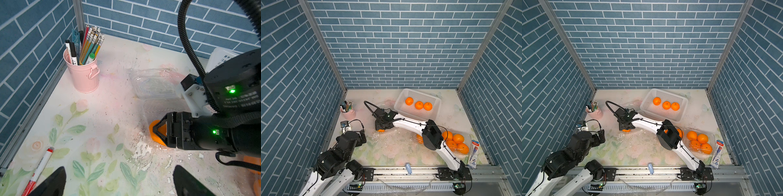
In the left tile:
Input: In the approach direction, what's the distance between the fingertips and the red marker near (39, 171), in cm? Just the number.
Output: 10.9
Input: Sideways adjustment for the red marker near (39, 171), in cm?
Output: left by 19.6
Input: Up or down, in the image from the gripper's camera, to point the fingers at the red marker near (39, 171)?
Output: down
